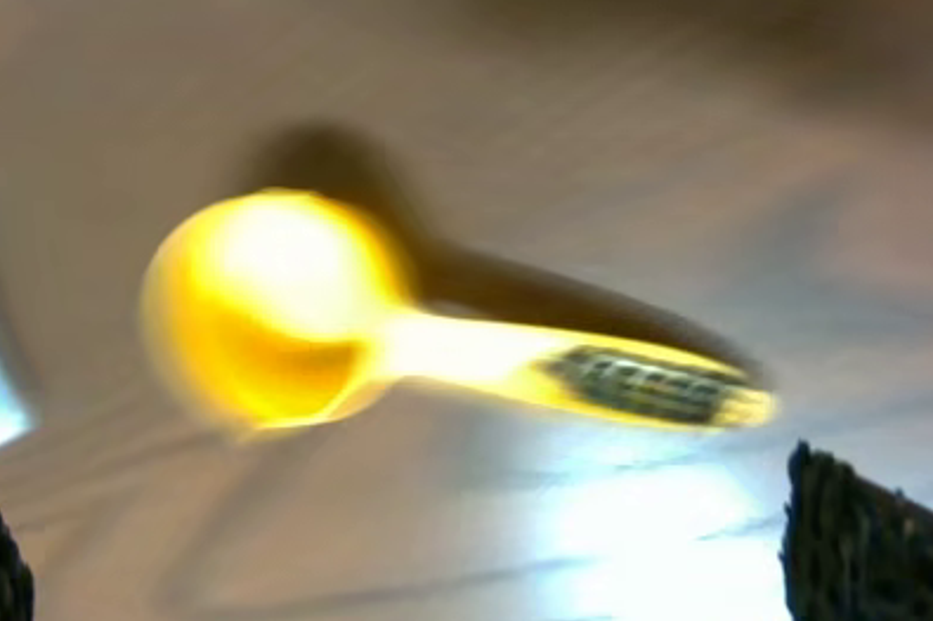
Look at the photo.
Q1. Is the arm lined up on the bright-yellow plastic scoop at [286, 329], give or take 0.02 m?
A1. No

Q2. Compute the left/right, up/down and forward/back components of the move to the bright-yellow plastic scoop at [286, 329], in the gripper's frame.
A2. 0.030 m left; 0.044 m down; 0.144 m forward

